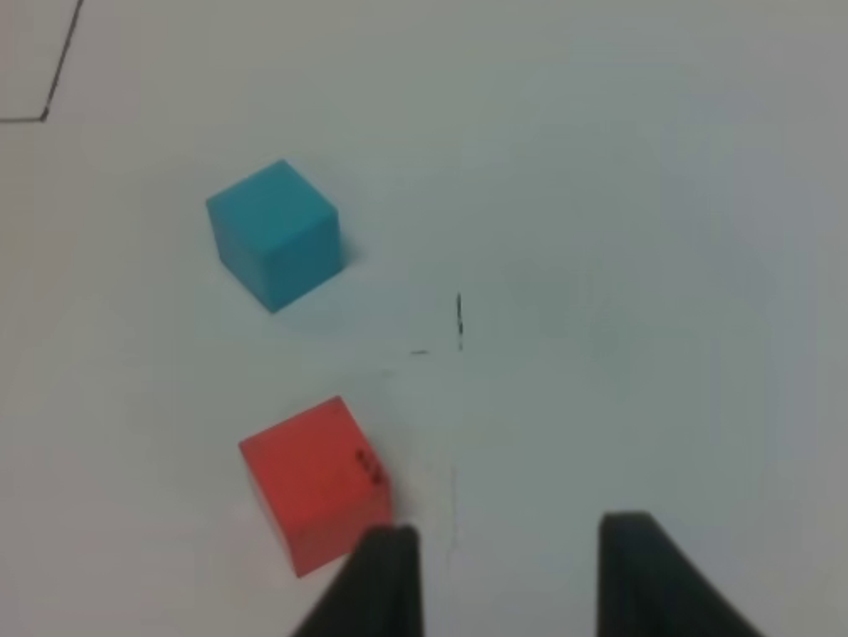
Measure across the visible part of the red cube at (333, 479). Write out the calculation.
Actual size: about 4.1 cm
Edge pixels: (268, 510), (377, 459)
Size in the image = sqrt((377 - 268)^2 + (510 - 459)^2) = 120 px
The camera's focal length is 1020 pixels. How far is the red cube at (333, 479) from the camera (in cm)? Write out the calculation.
Depth = focal length * actual size / size in the image = 1020 * 4.1 / 120 = 34.9 cm
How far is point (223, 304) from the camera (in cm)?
44.5
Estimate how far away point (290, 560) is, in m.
0.359
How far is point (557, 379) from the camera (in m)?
0.430
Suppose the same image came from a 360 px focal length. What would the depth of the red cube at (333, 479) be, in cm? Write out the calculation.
Depth = focal length * actual size / size in the image = 360 * 4.1 / 120 = 12.3 cm
